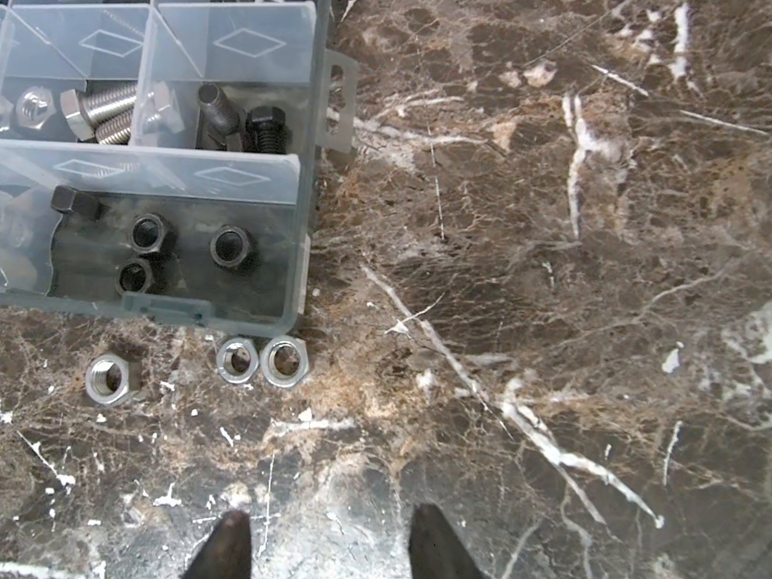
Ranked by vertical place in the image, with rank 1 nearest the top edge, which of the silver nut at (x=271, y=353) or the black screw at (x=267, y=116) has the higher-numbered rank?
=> the silver nut
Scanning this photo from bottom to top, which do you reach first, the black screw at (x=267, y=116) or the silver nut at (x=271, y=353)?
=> the silver nut
